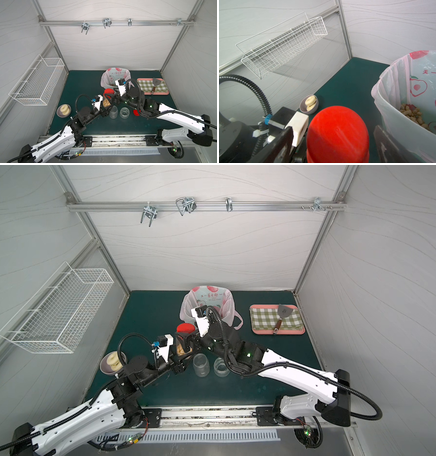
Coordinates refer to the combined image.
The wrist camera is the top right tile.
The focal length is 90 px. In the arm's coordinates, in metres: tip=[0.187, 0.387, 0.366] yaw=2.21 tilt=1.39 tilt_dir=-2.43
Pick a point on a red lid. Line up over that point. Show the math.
Red lid: at (338, 132)
Going straight down, the gripper lands at: (333, 131)
Gap right in the picture: about 0.006 m
Gap up in the picture: about -0.003 m
Picture right, in the arm's axes = (cos(yaw), sin(yaw)) = (cos(2.21), sin(2.21)) = (-0.597, 0.803)
Picture up, in the arm's axes = (-sin(yaw), cos(yaw)) = (-0.803, -0.597)
Move = gap right * picture right + gap up * picture up = 0.006 * (-0.597, 0.803) + (-0.003) * (-0.803, -0.597) = (-0.001, 0.007) m
Goal = tip + move = (0.187, 0.387) + (-0.001, 0.007) = (0.186, 0.394) m
Distance to move = sqrt((-0.001)^2 + 0.007^2) = 0.007 m
Already lined up (within 0.02 m)? 0.007 < 0.02, so yes
